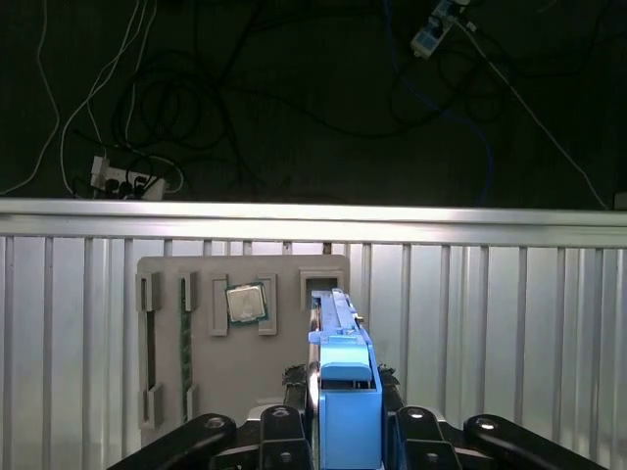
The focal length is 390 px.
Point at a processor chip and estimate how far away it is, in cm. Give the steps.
Pixel: (245, 299)
Edge pixels: (244, 285), (249, 321)
Span in pixels = sqrt((249 - 244)**2 + (321 - 285)**2) = 36 px
Physical span ~ 3.4 cm
Depth = focal length * physical span / span in pixels = 390 * 3.4 / 36 = 36.8 cm
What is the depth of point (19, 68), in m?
1.207
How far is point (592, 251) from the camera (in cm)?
38.8
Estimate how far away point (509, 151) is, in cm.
120.5
